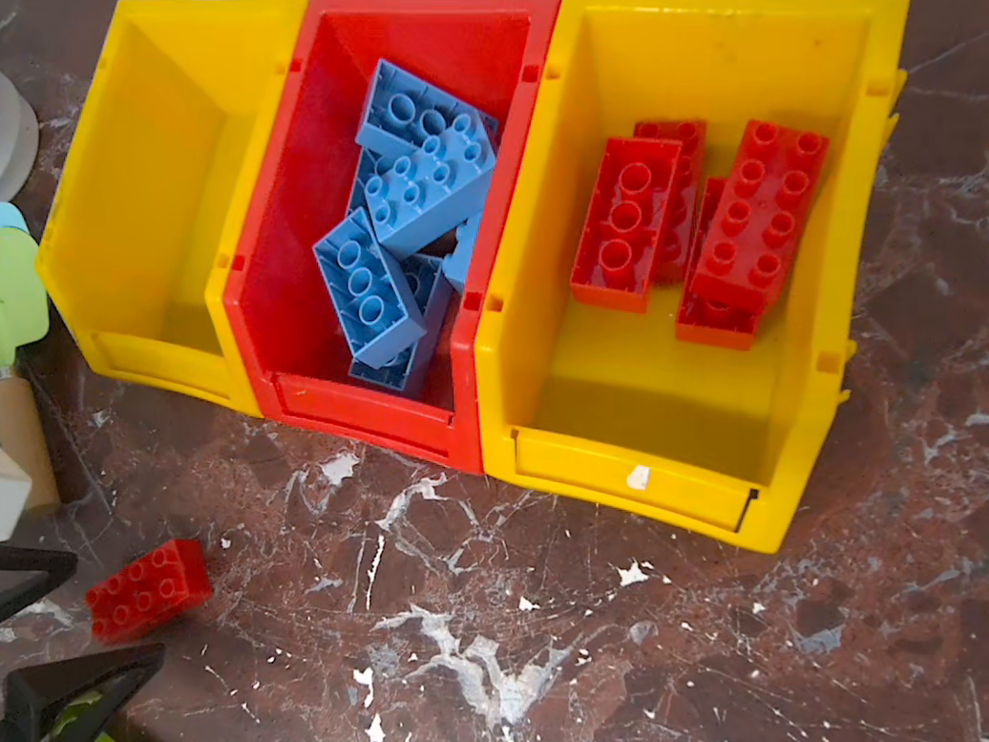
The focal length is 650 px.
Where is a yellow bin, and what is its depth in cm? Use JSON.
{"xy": [659, 426], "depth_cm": 28.9}
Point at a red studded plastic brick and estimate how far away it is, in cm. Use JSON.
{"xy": [143, 597], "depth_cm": 34.2}
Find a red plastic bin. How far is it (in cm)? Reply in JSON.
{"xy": [468, 40], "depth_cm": 28.2}
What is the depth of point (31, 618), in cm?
39.4
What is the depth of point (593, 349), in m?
0.302
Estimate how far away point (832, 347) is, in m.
0.204
